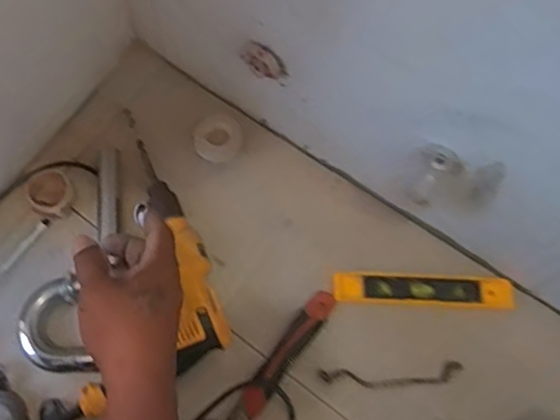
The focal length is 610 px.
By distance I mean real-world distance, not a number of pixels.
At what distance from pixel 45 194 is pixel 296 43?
389 mm

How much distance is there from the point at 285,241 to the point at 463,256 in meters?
0.231

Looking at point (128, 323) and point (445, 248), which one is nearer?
point (128, 323)

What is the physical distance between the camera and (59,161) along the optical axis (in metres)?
0.827

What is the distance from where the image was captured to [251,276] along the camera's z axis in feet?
2.654

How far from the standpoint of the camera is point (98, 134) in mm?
851

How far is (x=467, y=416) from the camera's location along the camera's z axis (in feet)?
2.566

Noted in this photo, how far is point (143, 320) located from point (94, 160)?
49.2 cm

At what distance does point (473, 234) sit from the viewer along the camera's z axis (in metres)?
0.760

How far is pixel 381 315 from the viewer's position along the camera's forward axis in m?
0.775

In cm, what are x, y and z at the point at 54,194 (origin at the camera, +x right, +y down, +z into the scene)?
(-30.0, -2.1, 78.6)

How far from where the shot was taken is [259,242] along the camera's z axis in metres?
0.832

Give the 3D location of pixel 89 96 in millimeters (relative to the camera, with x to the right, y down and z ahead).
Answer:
(-277, -166, 864)

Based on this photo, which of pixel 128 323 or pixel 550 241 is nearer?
pixel 128 323

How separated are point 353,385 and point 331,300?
0.376 ft

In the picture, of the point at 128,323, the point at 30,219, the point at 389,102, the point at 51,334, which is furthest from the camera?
the point at 30,219

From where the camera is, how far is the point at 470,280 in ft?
2.641

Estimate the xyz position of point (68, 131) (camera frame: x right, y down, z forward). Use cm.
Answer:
(-30.2, -11.3, 84.5)

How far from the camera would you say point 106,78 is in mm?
874

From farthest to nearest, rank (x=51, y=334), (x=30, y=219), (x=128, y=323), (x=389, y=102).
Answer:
(x=30, y=219) → (x=51, y=334) → (x=389, y=102) → (x=128, y=323)

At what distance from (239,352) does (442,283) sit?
27.5 centimetres

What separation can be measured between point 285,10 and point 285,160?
266 mm

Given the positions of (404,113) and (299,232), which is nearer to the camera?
(404,113)
